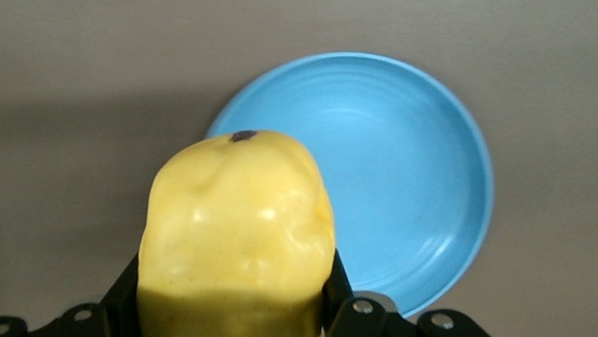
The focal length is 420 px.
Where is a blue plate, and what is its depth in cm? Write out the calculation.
Position in the image: (397, 147)
Edges: (283, 65), (470, 262)
Size in pixels = √((470 − 283)² + (262 − 65)²) = 272 px
Real size ≈ 18.0 cm
Depth = focal length × real size ÷ size in pixels = 420 × 18.0 ÷ 272 = 27.8 cm
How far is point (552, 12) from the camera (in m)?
0.273
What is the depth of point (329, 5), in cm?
28.0
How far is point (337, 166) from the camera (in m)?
0.290
